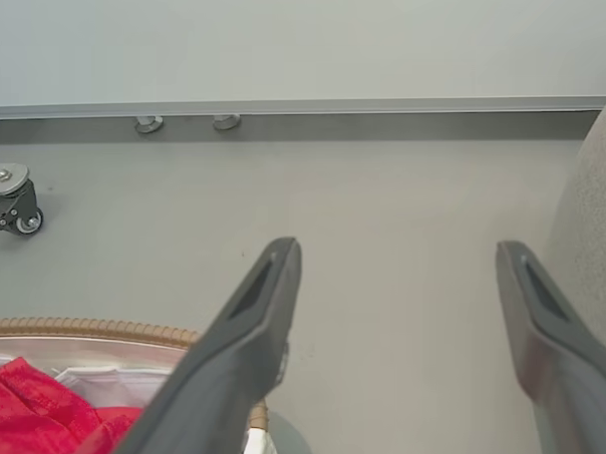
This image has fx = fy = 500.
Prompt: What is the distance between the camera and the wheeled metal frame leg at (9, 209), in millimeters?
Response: It's 591 mm away.

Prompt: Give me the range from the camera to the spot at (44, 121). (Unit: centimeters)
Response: It's 78.2 cm away.

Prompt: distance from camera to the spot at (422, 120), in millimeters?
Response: Roughly 635 mm from the viewpoint.

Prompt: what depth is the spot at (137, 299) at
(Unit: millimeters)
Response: 539 mm from the camera.

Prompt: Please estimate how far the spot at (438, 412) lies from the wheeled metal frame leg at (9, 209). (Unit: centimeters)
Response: Roughly 50.5 cm.

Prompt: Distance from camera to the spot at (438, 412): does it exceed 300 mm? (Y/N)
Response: Y

